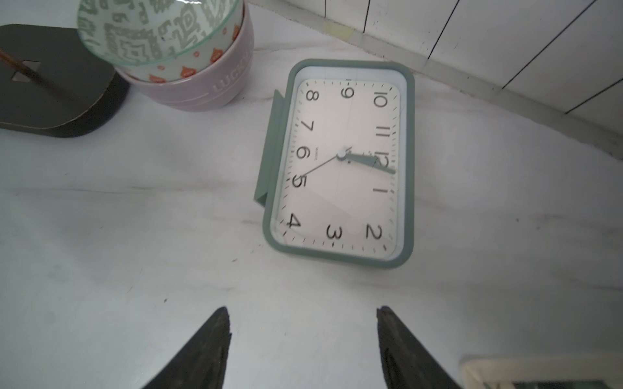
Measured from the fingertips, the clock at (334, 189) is 86 millimeters away.
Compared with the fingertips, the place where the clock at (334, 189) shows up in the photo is higher.
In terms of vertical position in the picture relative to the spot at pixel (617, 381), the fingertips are further up.
